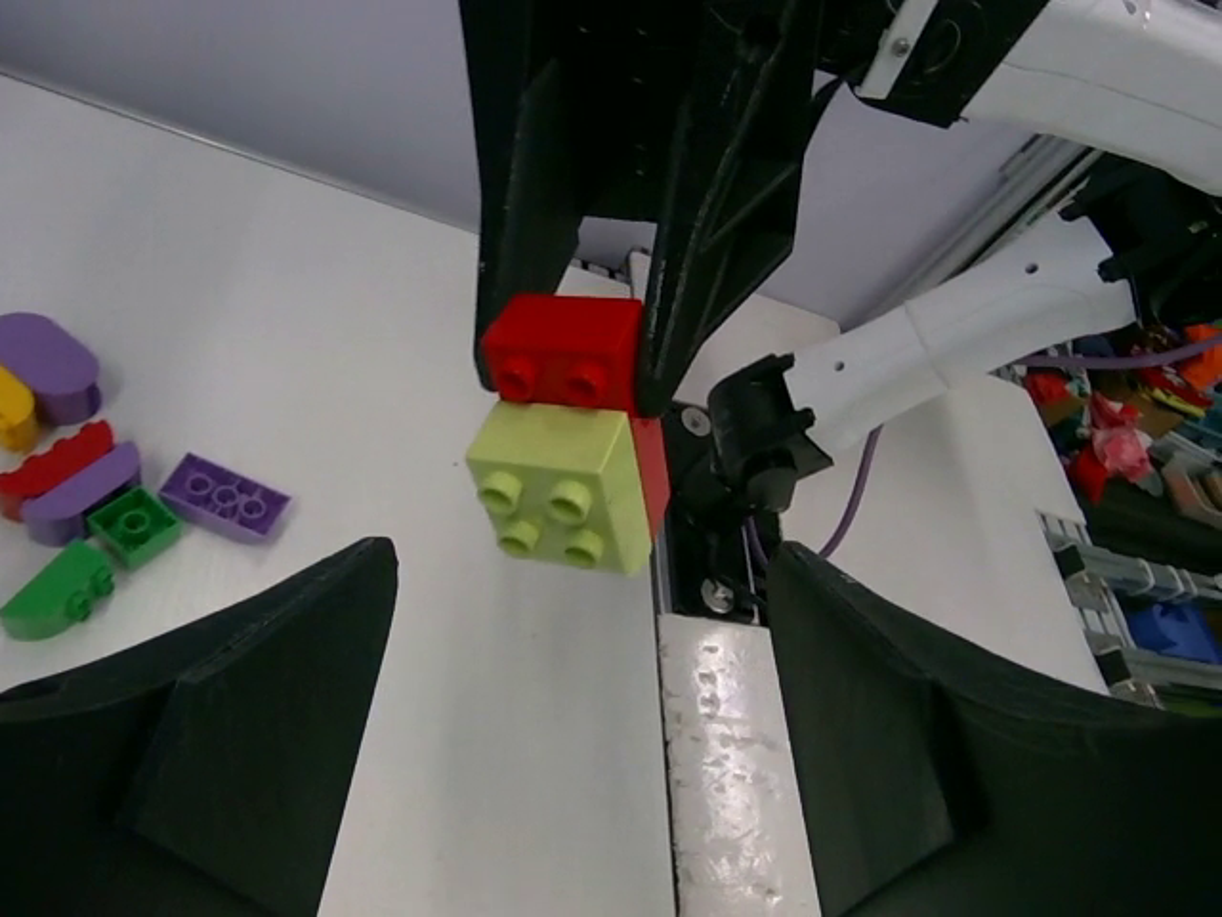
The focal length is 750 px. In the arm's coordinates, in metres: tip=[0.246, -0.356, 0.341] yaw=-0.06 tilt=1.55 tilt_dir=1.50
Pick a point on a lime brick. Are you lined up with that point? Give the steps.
Lime brick: at (554, 469)
Where the gripper would land if lowered vertically: (331, 849)
Error right in the picture ≈ -0.008 m (measured parallel to the ground, though from here the point appears right of the landing spot)
Error up in the picture ≈ 0.015 m
Picture right, in the arm's axes = (cos(yaw), sin(yaw)) = (cos(-0.06), sin(-0.06)) = (0.998, -0.060)
Picture up, in the arm's axes = (-sin(yaw), cos(yaw)) = (0.060, 0.998)
Move = error right × picture right + error up × picture up = -0.008 × (0.998, -0.060) + 0.015 × (0.060, 0.998) = (-0.007, 0.015) m
New position = tip + move = (0.246, -0.356) + (-0.007, 0.015) = (0.239, -0.341) m
Distance to move = √((-0.007)² + 0.015²) = 0.017 m
Lined up (within 0.02 m)? 0.017 < 0.02, so yes
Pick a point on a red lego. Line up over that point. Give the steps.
Red lego: at (554, 348)
Where the gripper would land if lowered vertically: (331, 849)
Error right in the picture ≈ -0.013 m (measured parallel to the ground, though from here the point appears right of the landing spot)
Error up in the picture ≈ 0.036 m
Picture right, in the arm's axes = (cos(yaw), sin(yaw)) = (cos(-0.06), sin(-0.06)) = (0.998, -0.060)
Picture up, in the arm's axes = (-sin(yaw), cos(yaw)) = (0.060, 0.998)
Move = error right × picture right + error up × picture up = -0.013 × (0.998, -0.060) + 0.036 × (0.060, 0.998) = (-0.011, 0.037) m
New position = tip + move = (0.246, -0.356) + (-0.011, 0.037) = (0.235, -0.319) m
Distance to move = √((-0.011)² + 0.037²) = 0.039 m
Lined up before the move (within 0.02 m)? 0.039 ≥ 0.02, so no
